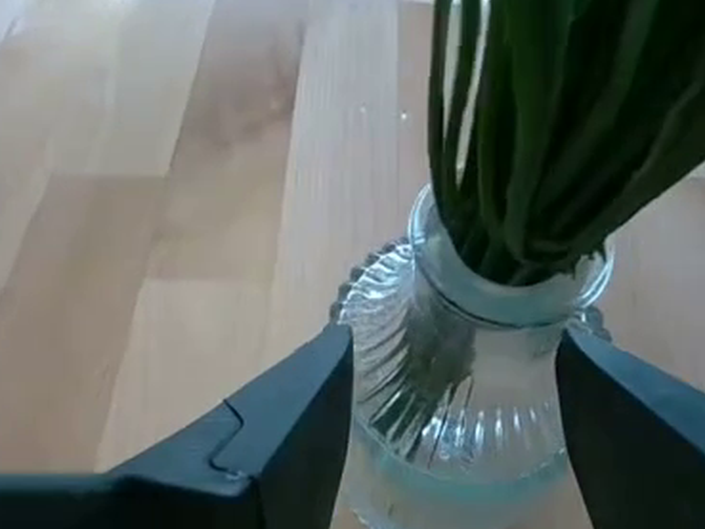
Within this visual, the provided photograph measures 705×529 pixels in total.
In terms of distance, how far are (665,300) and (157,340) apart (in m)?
0.19

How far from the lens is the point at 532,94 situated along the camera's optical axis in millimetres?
74

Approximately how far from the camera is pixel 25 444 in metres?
0.20

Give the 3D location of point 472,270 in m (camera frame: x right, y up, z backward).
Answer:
(0.021, -0.001, -0.105)

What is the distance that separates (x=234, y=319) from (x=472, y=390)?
0.410 feet

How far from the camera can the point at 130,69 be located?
0.983ft

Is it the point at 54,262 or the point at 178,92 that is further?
the point at 178,92

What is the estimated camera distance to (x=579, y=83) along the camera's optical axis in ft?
0.24

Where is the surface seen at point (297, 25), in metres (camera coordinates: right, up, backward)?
(-0.028, 0.123, -0.316)

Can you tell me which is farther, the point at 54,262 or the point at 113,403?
the point at 54,262

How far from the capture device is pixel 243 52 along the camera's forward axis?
0.31 m

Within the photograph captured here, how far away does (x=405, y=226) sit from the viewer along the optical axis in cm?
24.6

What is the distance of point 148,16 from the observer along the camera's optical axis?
322 mm

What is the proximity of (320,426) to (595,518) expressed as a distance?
0.04 meters

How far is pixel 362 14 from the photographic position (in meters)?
0.32

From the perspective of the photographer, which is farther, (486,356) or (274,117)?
(274,117)

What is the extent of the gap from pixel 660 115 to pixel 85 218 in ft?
0.76
